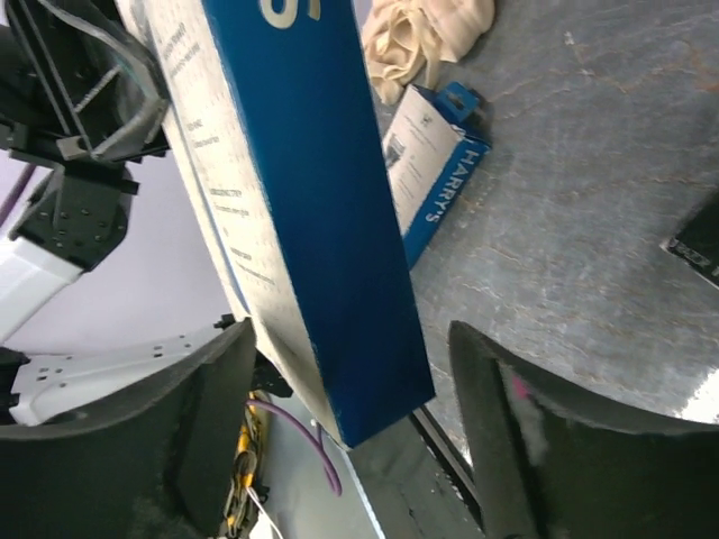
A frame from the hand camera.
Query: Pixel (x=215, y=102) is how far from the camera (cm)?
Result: About 10.3 cm
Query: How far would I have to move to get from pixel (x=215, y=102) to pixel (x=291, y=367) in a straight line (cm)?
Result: About 7.8 cm
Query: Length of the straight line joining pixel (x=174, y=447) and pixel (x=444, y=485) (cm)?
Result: About 35.6 cm
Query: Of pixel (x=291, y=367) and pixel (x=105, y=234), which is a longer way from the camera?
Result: Pixel (x=105, y=234)
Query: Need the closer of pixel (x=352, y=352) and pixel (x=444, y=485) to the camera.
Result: Pixel (x=352, y=352)
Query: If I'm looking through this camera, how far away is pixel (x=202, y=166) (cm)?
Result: About 14.6 cm
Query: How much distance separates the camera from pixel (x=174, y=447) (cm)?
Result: About 6.4 cm
